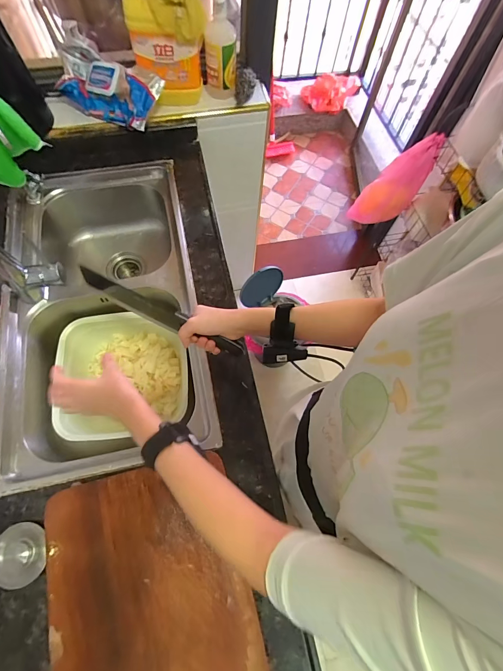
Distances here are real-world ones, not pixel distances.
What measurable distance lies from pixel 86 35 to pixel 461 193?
1.118 meters

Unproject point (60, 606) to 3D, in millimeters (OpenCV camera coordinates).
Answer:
(-265, 375, 432)

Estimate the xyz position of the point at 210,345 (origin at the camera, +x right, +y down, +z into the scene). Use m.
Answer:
(-0.065, 0.016, 0.516)

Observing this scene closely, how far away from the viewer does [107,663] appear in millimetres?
405

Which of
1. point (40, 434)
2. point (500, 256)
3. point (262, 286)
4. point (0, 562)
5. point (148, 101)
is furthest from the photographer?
point (262, 286)

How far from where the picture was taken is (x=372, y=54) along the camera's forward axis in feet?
6.602

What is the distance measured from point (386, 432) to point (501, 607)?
108 millimetres

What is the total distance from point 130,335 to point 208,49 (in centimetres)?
70.4

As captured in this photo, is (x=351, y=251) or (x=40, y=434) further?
(x=351, y=251)

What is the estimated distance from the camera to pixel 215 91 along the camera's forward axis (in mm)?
844

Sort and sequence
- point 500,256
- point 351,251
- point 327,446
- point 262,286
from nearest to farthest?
point 500,256, point 327,446, point 262,286, point 351,251

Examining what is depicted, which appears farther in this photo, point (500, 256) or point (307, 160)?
point (307, 160)

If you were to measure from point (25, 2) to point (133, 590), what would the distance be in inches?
93.70

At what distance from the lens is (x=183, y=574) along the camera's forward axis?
0.456 meters

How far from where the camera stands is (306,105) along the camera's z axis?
2121 mm

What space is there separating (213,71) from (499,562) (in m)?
1.028

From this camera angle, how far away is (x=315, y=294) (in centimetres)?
164.0

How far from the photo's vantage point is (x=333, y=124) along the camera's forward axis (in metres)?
2.158

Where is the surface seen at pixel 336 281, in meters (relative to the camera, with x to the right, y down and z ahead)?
(0.432, -0.273, 1.660)

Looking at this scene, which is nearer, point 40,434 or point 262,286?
point 40,434

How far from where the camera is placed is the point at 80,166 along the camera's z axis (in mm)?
807

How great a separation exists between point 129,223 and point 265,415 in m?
0.802

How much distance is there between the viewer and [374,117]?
80.15 inches
